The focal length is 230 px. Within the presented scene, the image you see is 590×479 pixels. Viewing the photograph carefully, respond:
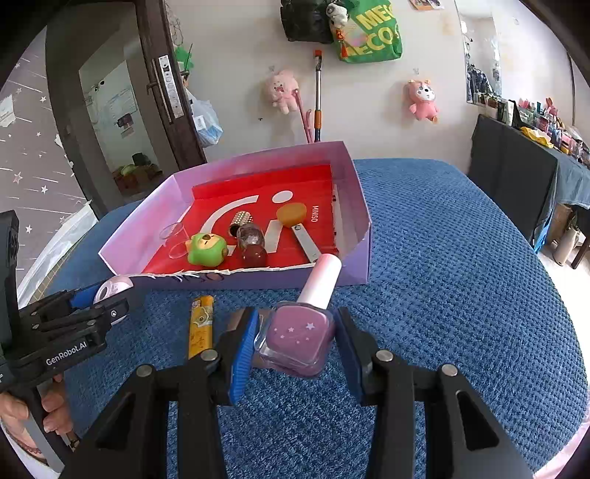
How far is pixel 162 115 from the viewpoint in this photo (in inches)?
39.09

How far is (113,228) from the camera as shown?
16.56 inches

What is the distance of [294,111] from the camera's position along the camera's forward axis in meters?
1.021

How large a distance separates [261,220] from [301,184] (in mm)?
93

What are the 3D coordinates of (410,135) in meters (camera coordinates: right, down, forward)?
(0.636, -0.665, 1.004)

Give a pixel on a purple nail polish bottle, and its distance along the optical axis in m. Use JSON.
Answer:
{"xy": [298, 339], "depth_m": 0.104}

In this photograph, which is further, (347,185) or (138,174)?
(138,174)

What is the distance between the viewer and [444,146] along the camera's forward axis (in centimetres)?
99.3

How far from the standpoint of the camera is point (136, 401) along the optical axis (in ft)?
0.150

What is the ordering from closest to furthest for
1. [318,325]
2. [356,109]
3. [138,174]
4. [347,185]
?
[318,325] → [347,185] → [356,109] → [138,174]

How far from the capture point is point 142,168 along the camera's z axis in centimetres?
318.6

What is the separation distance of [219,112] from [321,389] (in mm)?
1382

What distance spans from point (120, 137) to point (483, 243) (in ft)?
16.793

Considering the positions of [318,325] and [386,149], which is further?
[386,149]

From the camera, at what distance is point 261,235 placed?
240 millimetres

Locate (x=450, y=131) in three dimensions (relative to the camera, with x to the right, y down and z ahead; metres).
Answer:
(0.883, -0.713, 0.920)

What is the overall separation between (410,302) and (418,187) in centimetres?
21.6

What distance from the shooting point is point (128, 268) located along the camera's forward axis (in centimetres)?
25.1
